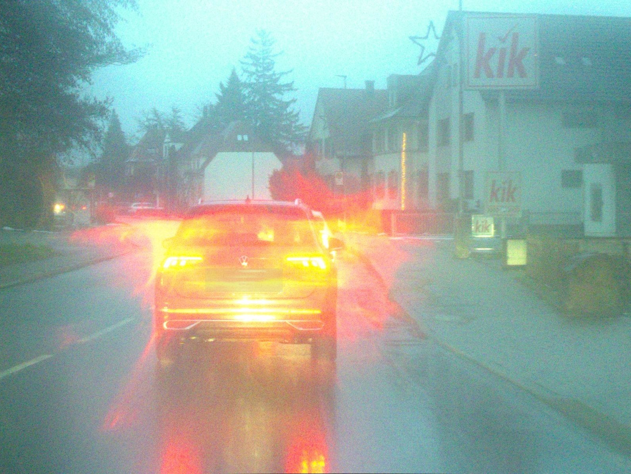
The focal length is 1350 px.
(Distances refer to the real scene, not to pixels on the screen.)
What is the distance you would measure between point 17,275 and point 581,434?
21.6 meters

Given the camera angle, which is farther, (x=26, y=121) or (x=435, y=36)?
(x=435, y=36)

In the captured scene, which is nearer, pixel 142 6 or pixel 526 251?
pixel 142 6

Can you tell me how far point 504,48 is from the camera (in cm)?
3612

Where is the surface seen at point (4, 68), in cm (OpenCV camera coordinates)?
(-607, -327, 2644)

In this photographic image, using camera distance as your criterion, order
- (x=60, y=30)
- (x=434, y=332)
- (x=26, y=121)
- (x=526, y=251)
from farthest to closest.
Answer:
(x=26, y=121)
(x=526, y=251)
(x=60, y=30)
(x=434, y=332)

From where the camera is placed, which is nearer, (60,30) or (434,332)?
(434,332)

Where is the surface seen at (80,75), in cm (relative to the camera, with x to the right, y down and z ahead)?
(-508, -346, 2926)

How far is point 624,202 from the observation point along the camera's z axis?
173 feet

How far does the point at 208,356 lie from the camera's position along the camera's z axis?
1245 cm

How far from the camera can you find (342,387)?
12.3m

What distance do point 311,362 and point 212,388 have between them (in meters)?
0.94

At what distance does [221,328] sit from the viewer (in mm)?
12474

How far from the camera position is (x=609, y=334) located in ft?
51.9

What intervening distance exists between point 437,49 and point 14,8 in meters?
15.2

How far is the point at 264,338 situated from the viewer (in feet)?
40.8

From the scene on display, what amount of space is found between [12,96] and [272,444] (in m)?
20.4

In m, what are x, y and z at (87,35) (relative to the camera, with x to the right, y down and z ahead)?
(-4.60, -4.03, 27.29)

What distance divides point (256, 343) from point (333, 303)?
2.62ft

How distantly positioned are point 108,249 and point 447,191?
198 ft

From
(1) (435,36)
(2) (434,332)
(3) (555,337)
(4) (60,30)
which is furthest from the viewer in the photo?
(1) (435,36)

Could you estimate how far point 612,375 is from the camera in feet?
40.2

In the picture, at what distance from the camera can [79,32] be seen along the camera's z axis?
26.5m
